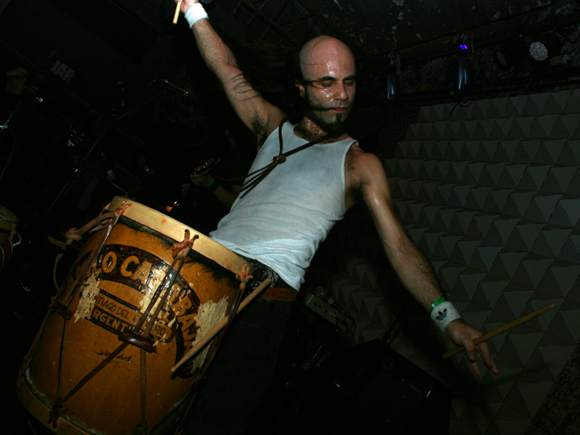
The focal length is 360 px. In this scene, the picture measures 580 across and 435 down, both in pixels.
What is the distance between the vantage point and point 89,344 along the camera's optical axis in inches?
44.4

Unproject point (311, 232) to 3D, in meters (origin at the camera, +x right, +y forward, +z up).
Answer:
(0.09, 1.61, -0.07)

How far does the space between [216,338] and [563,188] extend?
3.17 m

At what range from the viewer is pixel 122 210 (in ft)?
3.96

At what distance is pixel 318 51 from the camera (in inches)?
80.0

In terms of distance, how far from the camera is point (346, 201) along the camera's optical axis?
72.0 inches

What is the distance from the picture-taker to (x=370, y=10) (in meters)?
4.63

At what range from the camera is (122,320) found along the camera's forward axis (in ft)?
3.65

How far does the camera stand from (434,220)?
400cm

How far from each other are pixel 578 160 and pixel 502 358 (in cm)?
174

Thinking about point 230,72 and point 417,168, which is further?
point 417,168

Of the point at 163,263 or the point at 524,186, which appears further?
the point at 524,186

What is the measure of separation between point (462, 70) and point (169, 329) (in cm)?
375

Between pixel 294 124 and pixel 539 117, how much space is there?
2.64m

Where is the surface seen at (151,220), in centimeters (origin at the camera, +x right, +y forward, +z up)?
(-46, 118, -1)

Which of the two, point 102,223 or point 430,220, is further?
point 430,220

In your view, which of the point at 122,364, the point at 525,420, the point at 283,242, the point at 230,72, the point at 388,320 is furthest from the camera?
the point at 388,320

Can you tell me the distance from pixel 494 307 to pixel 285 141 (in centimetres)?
255

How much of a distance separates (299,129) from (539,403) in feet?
8.75

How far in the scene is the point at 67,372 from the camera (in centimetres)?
114

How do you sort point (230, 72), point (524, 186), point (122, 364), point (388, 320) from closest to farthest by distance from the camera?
point (122, 364) → point (230, 72) → point (524, 186) → point (388, 320)

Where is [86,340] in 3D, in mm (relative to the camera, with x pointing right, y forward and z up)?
(-648, 1133, -392)

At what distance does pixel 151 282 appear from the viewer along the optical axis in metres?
1.13
